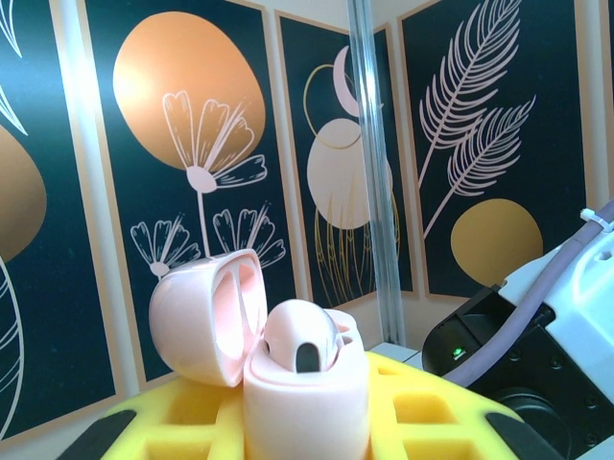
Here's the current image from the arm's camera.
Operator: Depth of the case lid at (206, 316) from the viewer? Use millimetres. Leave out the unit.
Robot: 58
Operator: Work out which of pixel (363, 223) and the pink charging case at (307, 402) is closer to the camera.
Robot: pink charging case at (307, 402)
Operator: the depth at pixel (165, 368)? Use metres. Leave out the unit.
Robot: 0.586
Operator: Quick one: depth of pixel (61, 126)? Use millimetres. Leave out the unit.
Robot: 500
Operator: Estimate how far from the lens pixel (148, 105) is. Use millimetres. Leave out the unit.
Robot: 576
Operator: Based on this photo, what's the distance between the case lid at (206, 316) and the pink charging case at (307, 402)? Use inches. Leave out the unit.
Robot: 0.8
